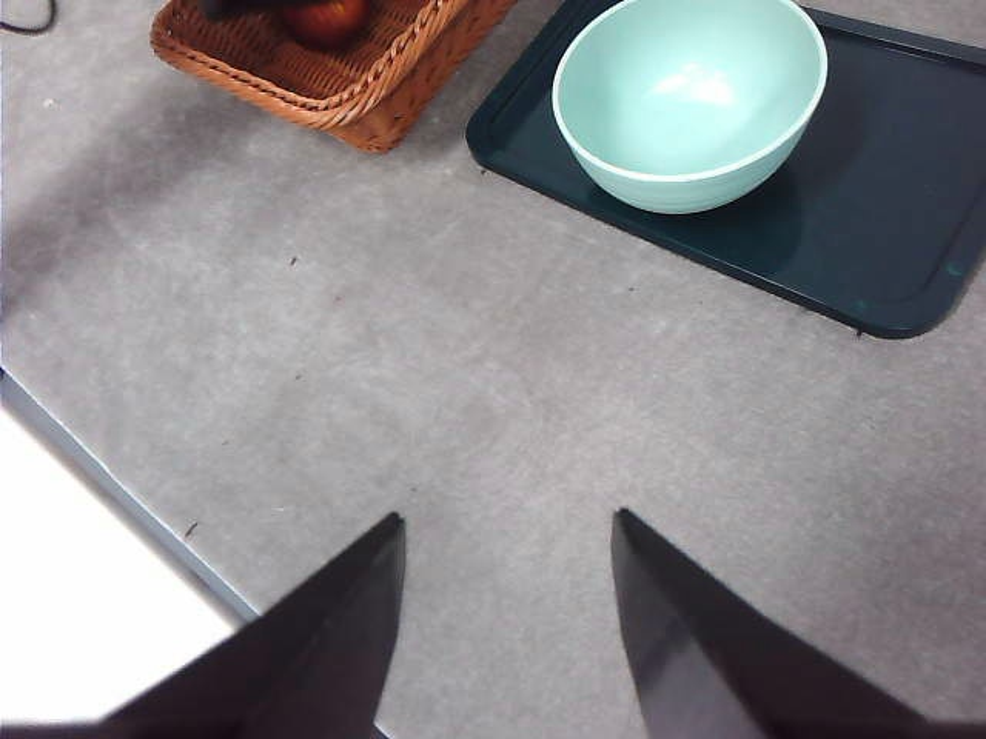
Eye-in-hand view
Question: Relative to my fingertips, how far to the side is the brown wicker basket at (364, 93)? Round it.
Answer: Left 0.07 meters.

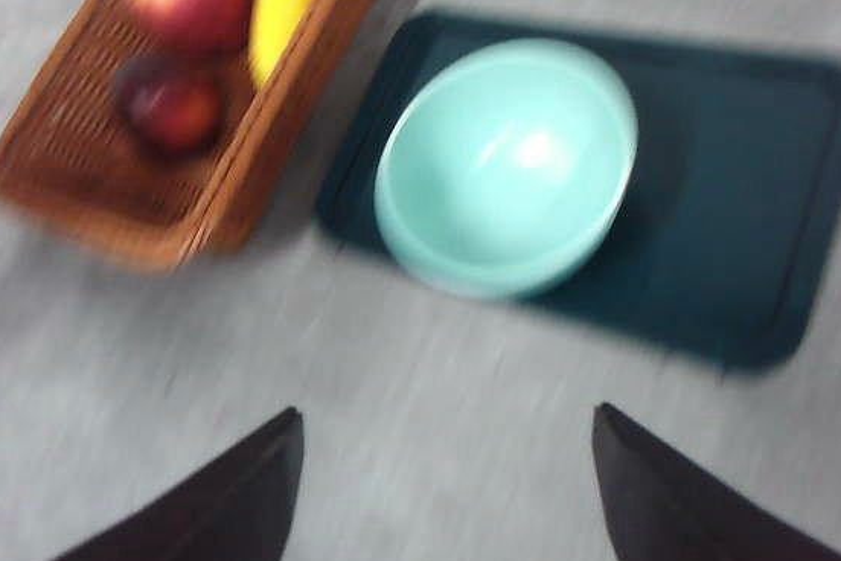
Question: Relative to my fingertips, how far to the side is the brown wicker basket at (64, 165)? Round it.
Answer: Left 0.26 meters.

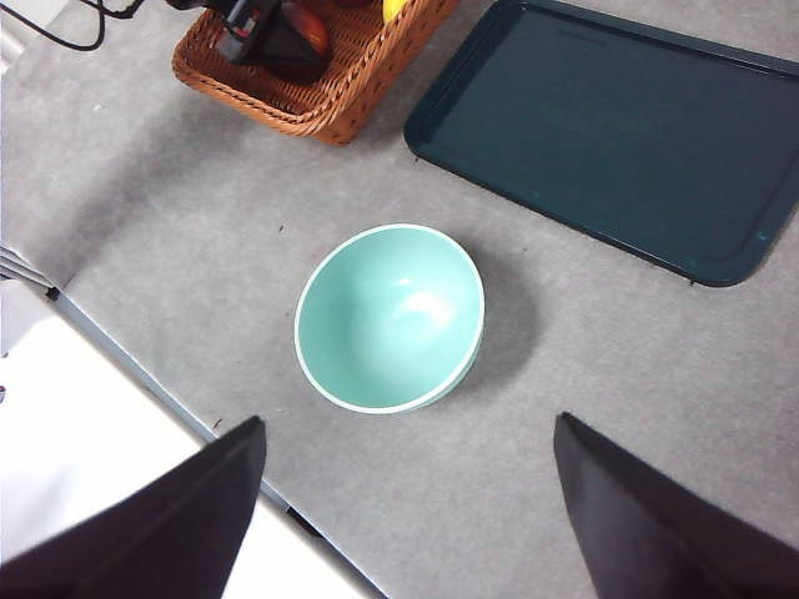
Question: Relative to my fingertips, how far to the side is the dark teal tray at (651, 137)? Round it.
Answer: Right 0.16 meters.

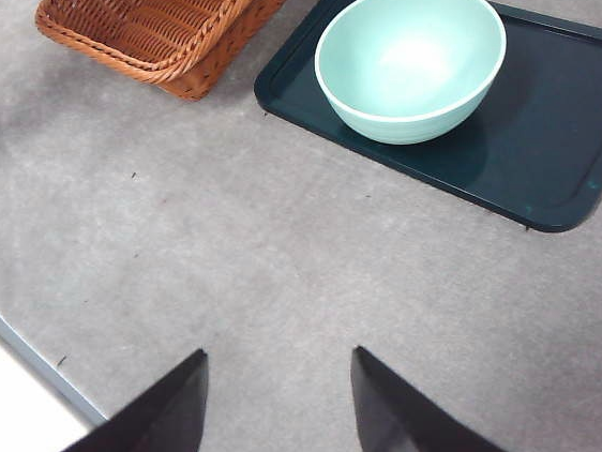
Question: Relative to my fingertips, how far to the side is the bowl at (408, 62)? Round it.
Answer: Right 0.10 meters.

